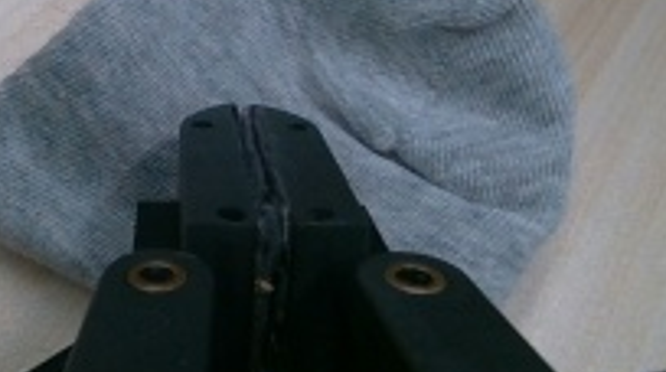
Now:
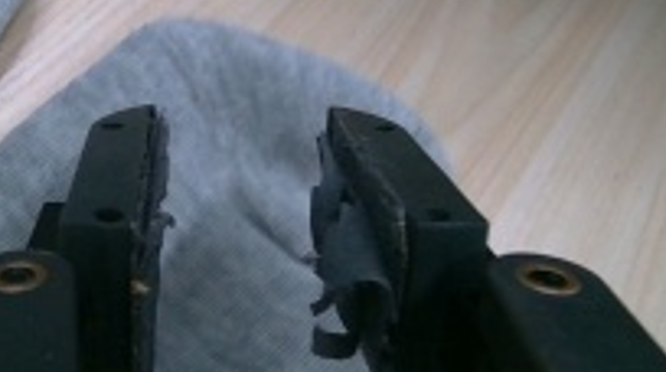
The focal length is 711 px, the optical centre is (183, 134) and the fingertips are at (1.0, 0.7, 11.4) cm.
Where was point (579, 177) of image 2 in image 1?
out of view
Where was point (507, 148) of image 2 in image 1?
[595, 26]
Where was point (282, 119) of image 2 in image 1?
out of view
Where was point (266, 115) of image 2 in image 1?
out of view
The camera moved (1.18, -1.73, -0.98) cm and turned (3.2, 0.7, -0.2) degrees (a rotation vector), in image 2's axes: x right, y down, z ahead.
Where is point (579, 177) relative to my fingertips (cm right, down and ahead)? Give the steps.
Same point in image 1: out of view, so can't triangulate
Estimated depth ≈ 15.8 cm
Right of the camera = (x − centre x) × depth ÷ focal length = (579 − 183) × 15.8 ÷ 711 = 8.8 cm
Down from the camera = (y − centre y) × depth ÷ focal length = (177 − 134) × 15.8 ÷ 711 = 1.0 cm
Offset = (right, down, depth) − fingertips = (8.8, 1.0, 15.8) − (1.0, 0.7, 11.4) = (7.8, 0.3, 4.4) cm
Between the fingers? no
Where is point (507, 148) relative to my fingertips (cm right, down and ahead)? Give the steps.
Same point in image 1: (595, 26)
Lens distortion: small
Corrected for the turn = (595, 26) rotated by (-3.2, -0.7, 0.2) degrees = (581, 68)
Disparity in y = 68 − 148 = -80 px
Pixels from centre = 68 − 134 = -66 px
Depth = (focal length × move down − pixels from centre × move ahead) ÷ disparity = (711 × (-1.73) − (-66) × (-0.98)) ÷ (-80) = (-1230.03 − 64.68) ÷ (-80) = -1294.71 ÷ (-80) = 16.2 cm
Right of the camera = (x − centre x) × depth ÷ focal length = (507 − 183) × 16.2 ÷ 711 = 7.4 cm
Down from the camera = (y − centre y) × depth ÷ focal length = (148 − 134) × 16.2 ÷ 711 = 0.3 cm
Offset = (right, down, depth) − fingertips = (7.4, 0.3, 16.2) − (1.0, 0.7, 11.4) = (6.4, -0.4, 4.8) cm
Between the fingers? no
